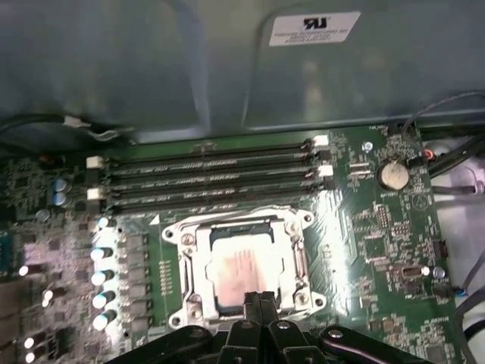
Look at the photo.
measured depth of the cpu at [240, 266]:
0.19 metres
measured depth of the black metal-framed socket at [175, 235]:
0.20 metres
measured depth of the point at [310, 76]:
0.14 metres
